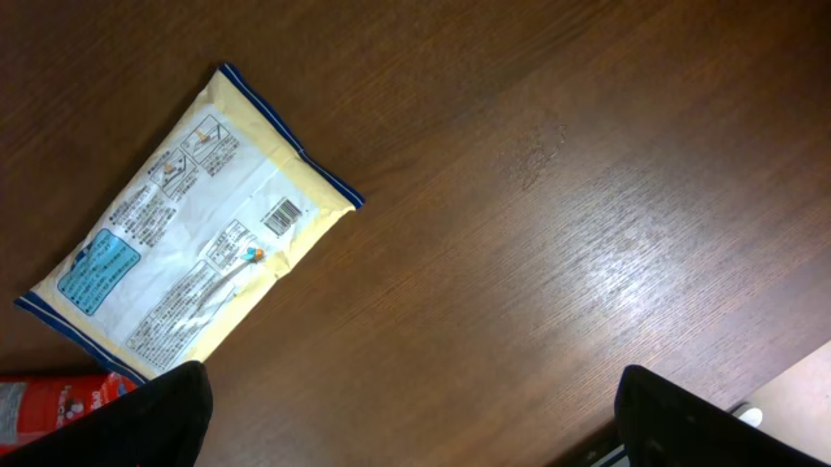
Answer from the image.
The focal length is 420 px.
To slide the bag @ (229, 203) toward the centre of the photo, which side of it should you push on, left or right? left
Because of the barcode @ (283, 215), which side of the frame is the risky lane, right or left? left
